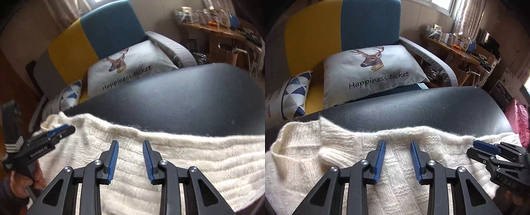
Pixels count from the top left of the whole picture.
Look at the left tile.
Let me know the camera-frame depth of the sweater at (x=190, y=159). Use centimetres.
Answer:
The z-distance from the camera to the sweater at (x=190, y=159) is 10.6 centimetres.
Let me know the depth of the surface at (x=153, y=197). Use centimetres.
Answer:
The z-distance from the camera to the surface at (x=153, y=197) is 9.5 centimetres.
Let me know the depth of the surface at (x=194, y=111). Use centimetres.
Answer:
The z-distance from the camera to the surface at (x=194, y=111) is 14.6 centimetres.
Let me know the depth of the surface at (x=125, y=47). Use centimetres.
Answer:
The z-distance from the camera to the surface at (x=125, y=47) is 57.7 centimetres.
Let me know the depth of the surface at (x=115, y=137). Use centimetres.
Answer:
The z-distance from the camera to the surface at (x=115, y=137) is 16.5 centimetres.
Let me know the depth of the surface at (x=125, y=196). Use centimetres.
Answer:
The z-distance from the camera to the surface at (x=125, y=196) is 10.6 centimetres.
